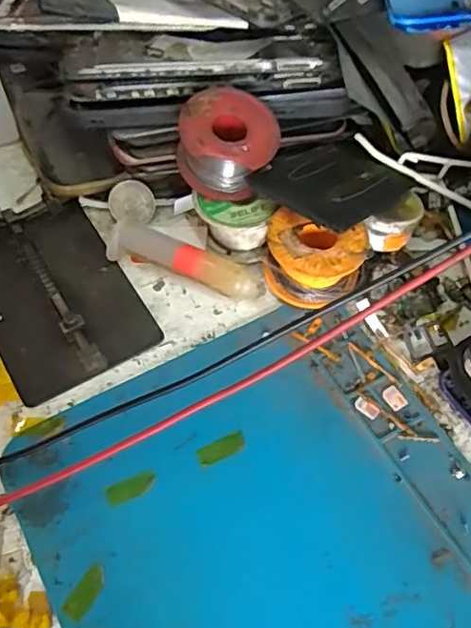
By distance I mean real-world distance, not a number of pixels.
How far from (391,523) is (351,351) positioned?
9.3 cm

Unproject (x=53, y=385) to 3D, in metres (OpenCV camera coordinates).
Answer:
(-0.093, 0.038, 0.284)

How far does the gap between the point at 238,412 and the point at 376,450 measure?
7.1 cm

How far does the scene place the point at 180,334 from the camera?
305mm

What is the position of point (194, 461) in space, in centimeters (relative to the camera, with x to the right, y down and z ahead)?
(-2.0, 7.3, 26.2)

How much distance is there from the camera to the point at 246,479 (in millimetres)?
256

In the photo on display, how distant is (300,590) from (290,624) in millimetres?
15

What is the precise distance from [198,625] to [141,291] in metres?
0.181

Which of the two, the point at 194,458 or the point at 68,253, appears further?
the point at 68,253

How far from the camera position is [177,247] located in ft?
1.048

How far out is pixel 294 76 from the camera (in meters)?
0.333

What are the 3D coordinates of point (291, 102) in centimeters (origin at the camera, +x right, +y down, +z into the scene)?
(3.1, -11.5, 33.1)

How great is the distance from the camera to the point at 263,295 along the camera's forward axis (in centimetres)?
31.5

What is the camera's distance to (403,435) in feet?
0.884

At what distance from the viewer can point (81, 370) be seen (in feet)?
0.945

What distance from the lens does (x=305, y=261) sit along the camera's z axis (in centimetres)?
29.2

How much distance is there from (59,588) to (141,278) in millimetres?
171

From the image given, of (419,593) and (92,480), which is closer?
(419,593)

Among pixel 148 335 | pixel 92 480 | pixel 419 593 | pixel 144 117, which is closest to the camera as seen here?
pixel 419 593

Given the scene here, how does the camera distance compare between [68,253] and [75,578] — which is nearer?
[75,578]

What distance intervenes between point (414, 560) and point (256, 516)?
0.242 ft

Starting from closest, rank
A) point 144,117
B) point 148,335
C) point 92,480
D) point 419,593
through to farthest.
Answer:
point 419,593 < point 92,480 < point 148,335 < point 144,117

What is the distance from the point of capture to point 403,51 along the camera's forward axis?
36.0cm
